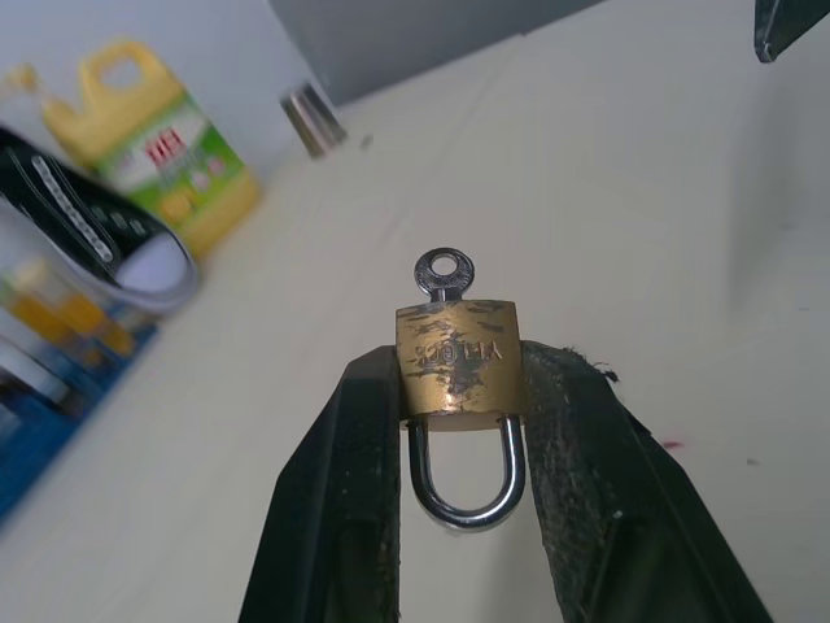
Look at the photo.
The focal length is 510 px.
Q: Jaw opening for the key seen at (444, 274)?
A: 0.012 meters
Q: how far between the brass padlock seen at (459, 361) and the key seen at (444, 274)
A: 0.021 meters
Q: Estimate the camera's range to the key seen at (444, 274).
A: 0.102 meters
